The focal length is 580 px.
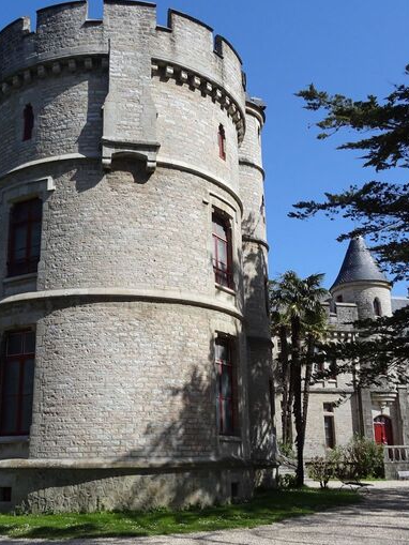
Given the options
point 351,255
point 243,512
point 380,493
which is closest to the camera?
point 243,512

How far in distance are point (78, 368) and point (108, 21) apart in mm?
8842

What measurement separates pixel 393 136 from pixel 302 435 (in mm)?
13050

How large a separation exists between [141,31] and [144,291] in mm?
6881

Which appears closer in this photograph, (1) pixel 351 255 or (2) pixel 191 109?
(2) pixel 191 109

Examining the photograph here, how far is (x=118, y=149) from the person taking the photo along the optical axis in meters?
14.1

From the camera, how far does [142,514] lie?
459 inches

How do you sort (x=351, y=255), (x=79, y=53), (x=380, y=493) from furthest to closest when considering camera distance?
(x=351, y=255) → (x=380, y=493) → (x=79, y=53)

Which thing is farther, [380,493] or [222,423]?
[380,493]

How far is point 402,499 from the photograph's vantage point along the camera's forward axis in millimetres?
15942

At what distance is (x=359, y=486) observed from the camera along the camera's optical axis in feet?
70.4

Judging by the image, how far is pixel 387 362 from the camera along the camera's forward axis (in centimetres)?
1666

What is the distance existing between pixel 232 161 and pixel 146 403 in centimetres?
801

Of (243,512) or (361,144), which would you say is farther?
(361,144)

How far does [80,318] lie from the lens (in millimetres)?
12940

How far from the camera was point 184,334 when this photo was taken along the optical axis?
45.0 ft

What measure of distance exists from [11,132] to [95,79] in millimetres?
2716

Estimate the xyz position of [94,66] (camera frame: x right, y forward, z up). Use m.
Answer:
(-2.80, 14.78, 5.22)

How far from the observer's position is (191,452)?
12975 mm

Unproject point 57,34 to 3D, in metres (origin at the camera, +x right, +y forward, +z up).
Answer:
(-3.79, 14.89, 6.10)

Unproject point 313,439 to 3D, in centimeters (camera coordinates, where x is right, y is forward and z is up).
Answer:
(618, 3360, -957)

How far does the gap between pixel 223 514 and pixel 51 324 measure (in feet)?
18.2

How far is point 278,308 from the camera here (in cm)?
2687
